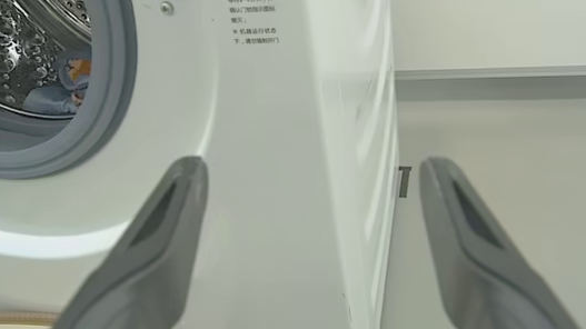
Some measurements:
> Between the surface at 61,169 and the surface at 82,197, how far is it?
0.031 m.
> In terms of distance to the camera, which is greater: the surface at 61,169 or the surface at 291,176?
The surface at 61,169.
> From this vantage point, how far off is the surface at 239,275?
0.457 m.
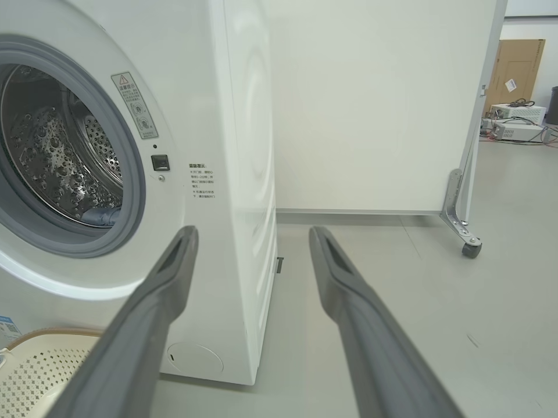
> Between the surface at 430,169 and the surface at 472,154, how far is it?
0.133 m.
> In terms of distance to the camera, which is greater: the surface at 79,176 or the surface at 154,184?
The surface at 79,176.
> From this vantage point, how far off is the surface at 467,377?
0.598 m.
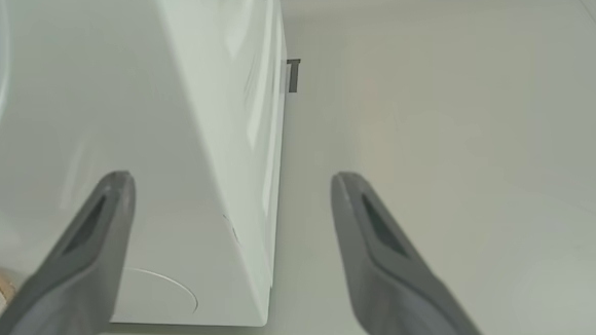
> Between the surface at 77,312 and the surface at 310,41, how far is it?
0.788 m.
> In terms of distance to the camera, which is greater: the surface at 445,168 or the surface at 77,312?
The surface at 445,168.
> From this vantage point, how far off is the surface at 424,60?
0.767 m.
